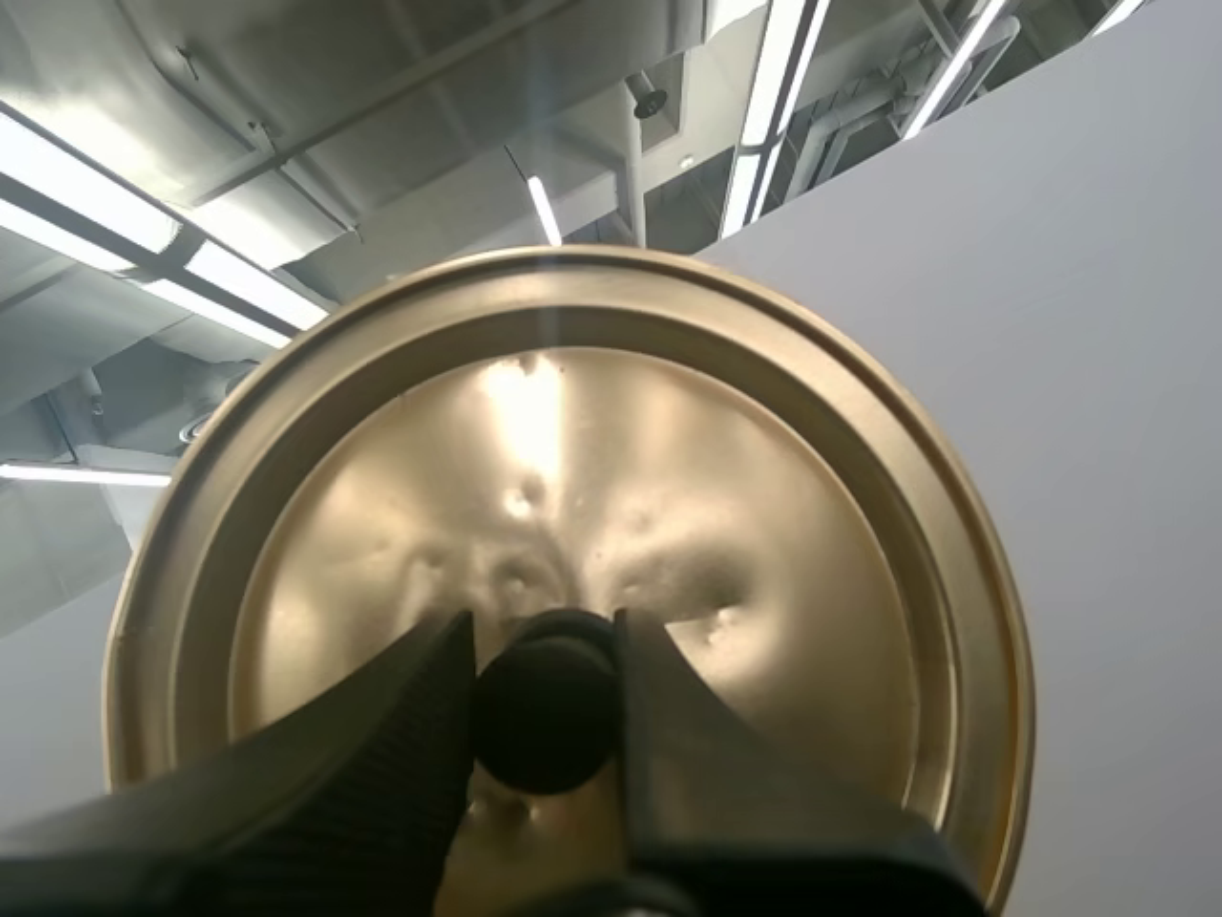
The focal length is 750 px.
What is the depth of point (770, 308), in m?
0.144
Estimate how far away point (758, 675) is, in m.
0.140
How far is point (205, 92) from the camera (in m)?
1.639
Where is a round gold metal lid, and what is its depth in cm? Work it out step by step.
Position in the image: (524, 434)
Endpoints: (172, 488), (1017, 606)
Size in the image = sqrt((1017 - 172)^2 + (606 - 488)^2) = 853 px
True size: about 16.1 cm
Distance from the camera = focal length * true size / size in the image = 750 * 16.1 / 853 = 14.2 cm
